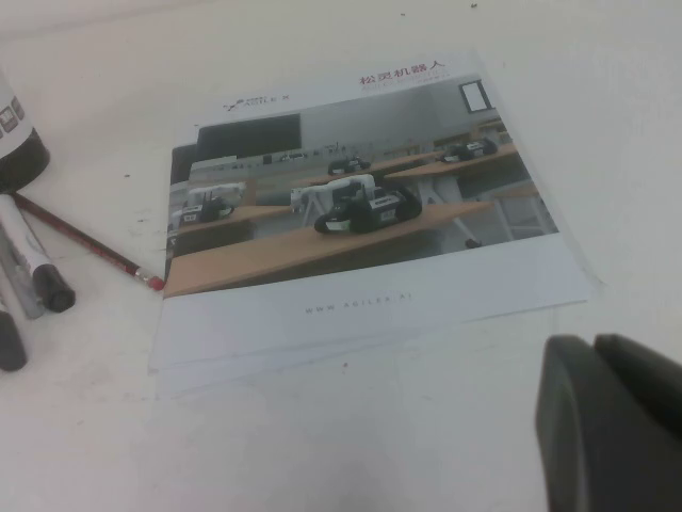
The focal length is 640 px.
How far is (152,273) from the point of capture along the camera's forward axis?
0.39m

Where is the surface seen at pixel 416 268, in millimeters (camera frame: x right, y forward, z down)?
(45, 343, 3)

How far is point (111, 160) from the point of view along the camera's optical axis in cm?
50.9

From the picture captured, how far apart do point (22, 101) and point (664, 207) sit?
0.58 metres

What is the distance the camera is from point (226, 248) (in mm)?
391

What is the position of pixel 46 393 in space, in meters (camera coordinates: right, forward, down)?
(-0.146, 0.331, 0.066)

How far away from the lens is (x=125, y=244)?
0.42 meters

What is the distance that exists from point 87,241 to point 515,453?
301mm

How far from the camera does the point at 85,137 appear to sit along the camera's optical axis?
0.55 meters

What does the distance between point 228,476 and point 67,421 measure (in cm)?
9.5

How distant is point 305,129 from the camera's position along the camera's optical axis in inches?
18.99

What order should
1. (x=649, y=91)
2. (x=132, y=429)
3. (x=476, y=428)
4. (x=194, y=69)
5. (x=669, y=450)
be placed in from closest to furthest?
1. (x=669, y=450)
2. (x=476, y=428)
3. (x=132, y=429)
4. (x=649, y=91)
5. (x=194, y=69)

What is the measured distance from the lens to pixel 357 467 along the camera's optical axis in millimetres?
262

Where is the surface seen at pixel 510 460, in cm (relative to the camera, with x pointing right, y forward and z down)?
(6.9, 25.1, 7.7)

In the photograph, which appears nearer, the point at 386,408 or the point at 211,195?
the point at 386,408

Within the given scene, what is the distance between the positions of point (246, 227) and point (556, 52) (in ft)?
0.92

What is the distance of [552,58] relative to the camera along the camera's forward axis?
1.603 ft

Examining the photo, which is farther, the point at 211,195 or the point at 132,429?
the point at 211,195

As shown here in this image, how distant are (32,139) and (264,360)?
1.040ft

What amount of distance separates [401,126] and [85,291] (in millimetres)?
238

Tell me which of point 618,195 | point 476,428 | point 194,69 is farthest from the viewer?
point 194,69

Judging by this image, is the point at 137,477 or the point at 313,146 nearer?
the point at 137,477

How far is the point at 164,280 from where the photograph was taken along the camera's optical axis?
0.38 m
